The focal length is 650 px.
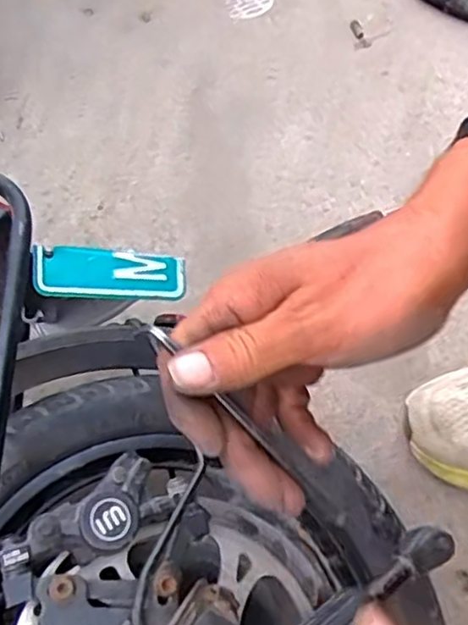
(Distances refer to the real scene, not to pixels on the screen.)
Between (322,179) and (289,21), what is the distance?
28.9cm

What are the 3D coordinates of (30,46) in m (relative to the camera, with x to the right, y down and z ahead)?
(-0.254, -0.332, 0.787)

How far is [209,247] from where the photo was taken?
65.9cm

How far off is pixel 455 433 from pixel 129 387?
258mm

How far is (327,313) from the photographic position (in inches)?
10.09

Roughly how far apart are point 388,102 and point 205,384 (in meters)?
0.62

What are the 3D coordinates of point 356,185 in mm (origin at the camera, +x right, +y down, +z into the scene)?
(130, -137, 713)

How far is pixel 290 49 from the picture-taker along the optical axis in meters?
0.83

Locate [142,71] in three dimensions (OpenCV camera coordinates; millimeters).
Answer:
(-113, -298, 794)

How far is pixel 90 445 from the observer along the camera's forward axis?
1.323ft

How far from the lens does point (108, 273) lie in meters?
0.41

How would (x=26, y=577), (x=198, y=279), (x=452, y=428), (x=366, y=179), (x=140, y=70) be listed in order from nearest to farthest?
(x=26, y=577), (x=452, y=428), (x=198, y=279), (x=366, y=179), (x=140, y=70)

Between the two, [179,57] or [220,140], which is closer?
[220,140]

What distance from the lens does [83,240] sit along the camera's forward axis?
66.1cm

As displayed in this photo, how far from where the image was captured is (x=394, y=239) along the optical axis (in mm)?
274

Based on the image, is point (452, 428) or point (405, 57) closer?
point (452, 428)

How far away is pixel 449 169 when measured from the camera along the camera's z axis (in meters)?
0.29

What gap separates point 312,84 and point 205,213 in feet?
0.82

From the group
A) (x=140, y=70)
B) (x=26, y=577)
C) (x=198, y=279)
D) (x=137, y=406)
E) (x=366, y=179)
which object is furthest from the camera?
(x=140, y=70)

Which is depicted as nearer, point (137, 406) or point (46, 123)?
point (137, 406)

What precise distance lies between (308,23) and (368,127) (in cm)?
20.7

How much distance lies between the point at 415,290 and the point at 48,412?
9.50 inches

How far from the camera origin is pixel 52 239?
0.65 meters
